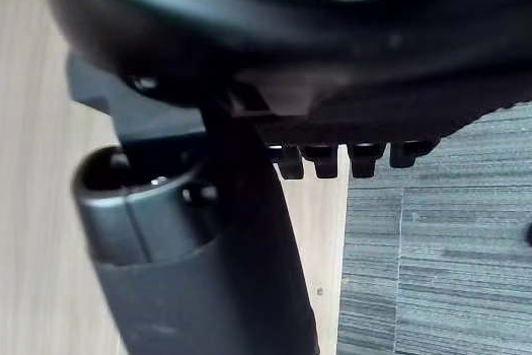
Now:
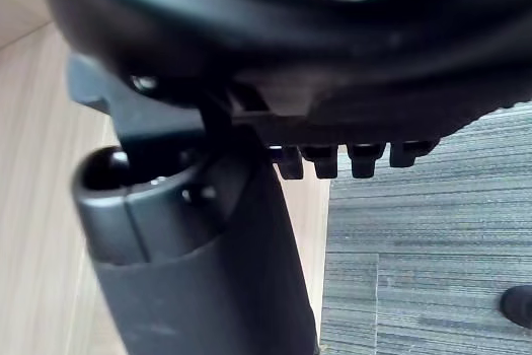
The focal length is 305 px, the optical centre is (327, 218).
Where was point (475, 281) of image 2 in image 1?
[503, 212]
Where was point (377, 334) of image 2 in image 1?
[400, 267]
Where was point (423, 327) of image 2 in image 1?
[446, 259]
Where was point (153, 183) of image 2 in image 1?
on the gripper
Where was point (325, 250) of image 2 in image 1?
[347, 187]
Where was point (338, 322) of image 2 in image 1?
[361, 256]
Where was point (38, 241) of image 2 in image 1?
[77, 131]
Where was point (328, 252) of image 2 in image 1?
[351, 188]
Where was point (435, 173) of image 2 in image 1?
hidden
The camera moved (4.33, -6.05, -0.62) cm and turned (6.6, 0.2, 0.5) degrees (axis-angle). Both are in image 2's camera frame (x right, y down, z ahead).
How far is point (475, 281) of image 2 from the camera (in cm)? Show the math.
In image 1: (503, 212)
Lens distortion: small
Without the rotation = (503, 212) rotated by (-6.6, -0.2, -0.5) degrees = (502, 246)
Parallax in y = 246 - 281 = -35 px
Pixels from centre = 246 - 218 = 28 px
Depth = (focal length × move down - pixels from centre × move ahead) / parallax = (305 × (-6.05) - 28 × (-0.62)) / (-35) = (-1845.25 - (-17.36)) / (-35) = -1827.89 / (-35) = 52.2 cm
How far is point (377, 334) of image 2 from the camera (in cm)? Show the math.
In image 1: (400, 267)
Lens distortion: small
Without the rotation = (400, 267) rotated by (-6.6, -0.2, -0.5) degrees = (401, 303)
Parallax in y = 303 - 334 = -31 px
Pixels from centre = 303 - 218 = 85 px
Depth = (focal length × move down - pixels from centre × move ahead) / parallax = (305 × (-6.05) - 85 × (-0.62)) / (-31) = (-1845.25 - (-52.7)) / (-31) = -1792.55 / (-31) = 57.8 cm
